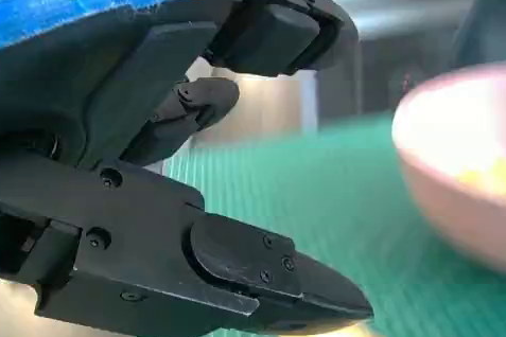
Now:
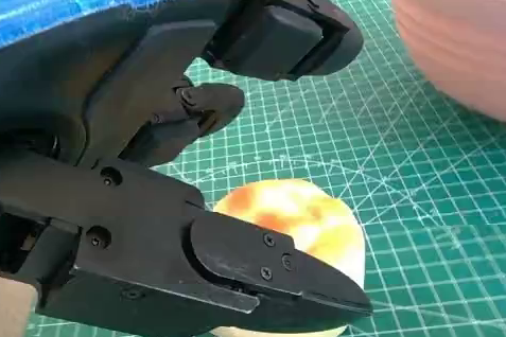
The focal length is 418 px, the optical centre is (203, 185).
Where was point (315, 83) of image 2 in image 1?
[337, 219]
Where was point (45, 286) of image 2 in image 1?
on the gripper
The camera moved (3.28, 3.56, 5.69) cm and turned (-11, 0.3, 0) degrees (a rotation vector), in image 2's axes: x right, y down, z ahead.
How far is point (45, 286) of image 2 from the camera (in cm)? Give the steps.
In image 1: it moves with the camera, so can't triangulate
Estimated depth: about 7.7 cm
